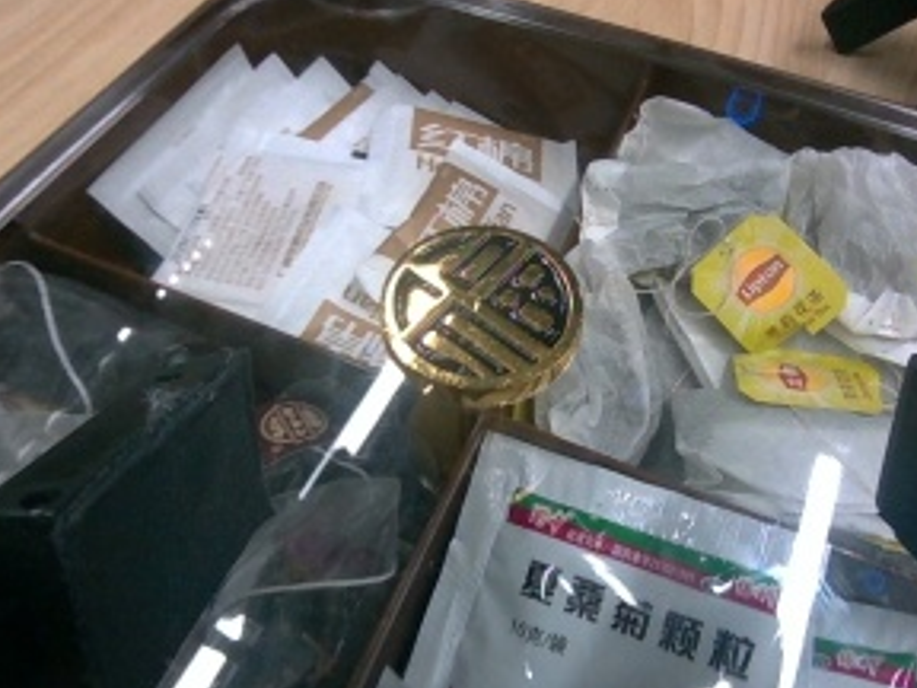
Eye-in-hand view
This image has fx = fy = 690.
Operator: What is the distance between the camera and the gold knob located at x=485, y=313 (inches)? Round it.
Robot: The depth is 4in.
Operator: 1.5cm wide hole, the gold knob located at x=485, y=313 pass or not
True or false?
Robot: false
